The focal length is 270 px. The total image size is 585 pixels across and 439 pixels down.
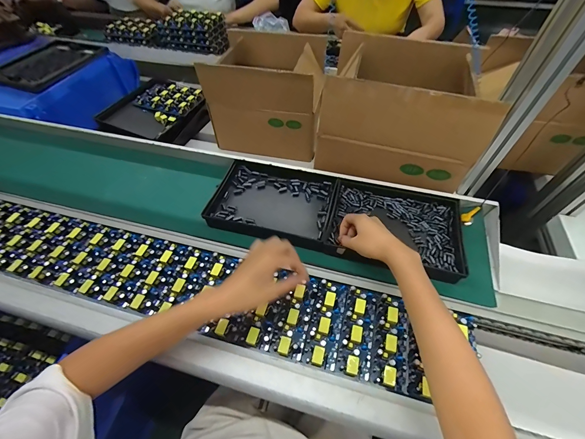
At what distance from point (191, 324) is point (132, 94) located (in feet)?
2.797

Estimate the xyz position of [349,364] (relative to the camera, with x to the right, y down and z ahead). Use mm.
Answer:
(77, 197, 365)

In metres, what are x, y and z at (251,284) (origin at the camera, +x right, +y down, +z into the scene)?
(-0.052, 0.082, 0.339)

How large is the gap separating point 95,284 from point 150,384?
499 mm

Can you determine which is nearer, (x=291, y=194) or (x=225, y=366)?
(x=225, y=366)

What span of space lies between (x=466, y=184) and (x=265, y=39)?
70.5 centimetres

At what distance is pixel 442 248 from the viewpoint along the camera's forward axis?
0.471 metres

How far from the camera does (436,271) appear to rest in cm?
43.4

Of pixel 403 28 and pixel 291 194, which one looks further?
pixel 403 28

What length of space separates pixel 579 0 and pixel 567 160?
0.419 metres

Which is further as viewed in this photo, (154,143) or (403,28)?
(403,28)

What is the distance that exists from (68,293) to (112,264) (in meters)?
0.077

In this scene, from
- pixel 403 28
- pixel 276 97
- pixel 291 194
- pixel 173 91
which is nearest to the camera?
pixel 291 194

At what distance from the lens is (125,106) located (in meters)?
0.846

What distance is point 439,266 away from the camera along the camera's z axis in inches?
17.53

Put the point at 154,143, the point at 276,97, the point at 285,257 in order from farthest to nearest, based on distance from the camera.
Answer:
the point at 276,97, the point at 154,143, the point at 285,257

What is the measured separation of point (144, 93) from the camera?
86.9cm

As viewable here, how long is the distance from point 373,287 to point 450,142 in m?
0.281

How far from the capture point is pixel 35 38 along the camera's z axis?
0.964 m

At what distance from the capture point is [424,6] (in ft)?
3.367

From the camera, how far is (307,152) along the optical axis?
925 millimetres

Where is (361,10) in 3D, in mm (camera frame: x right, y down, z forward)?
(284, -862, 1112)

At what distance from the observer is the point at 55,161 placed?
73.0 centimetres
